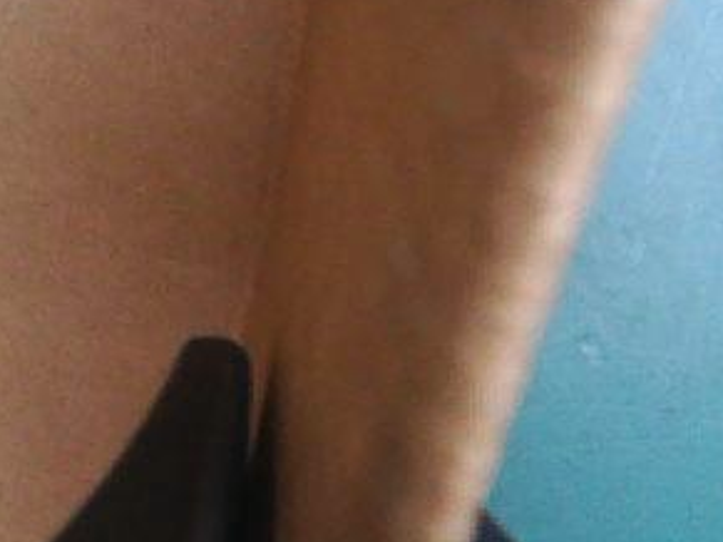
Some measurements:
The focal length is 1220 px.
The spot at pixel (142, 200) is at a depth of 164 mm.
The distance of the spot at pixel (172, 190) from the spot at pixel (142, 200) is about 4 mm.
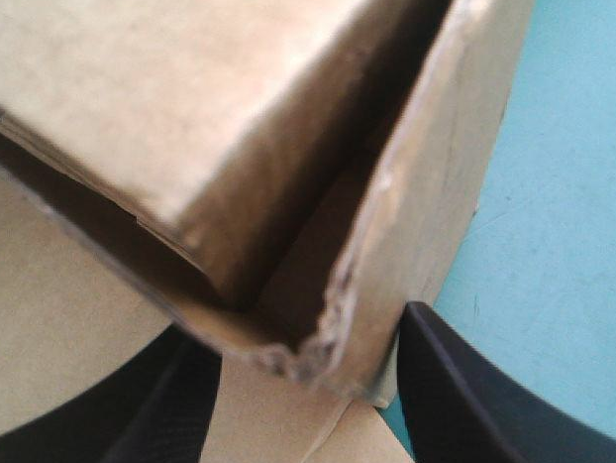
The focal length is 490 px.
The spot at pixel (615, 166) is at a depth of 231 mm.
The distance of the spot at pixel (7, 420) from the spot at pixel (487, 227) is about 247 mm.
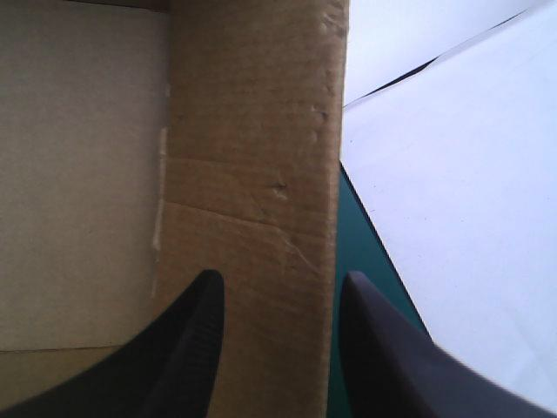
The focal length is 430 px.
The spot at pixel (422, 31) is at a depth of 269 mm.
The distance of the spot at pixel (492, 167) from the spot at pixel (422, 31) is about 99 mm.
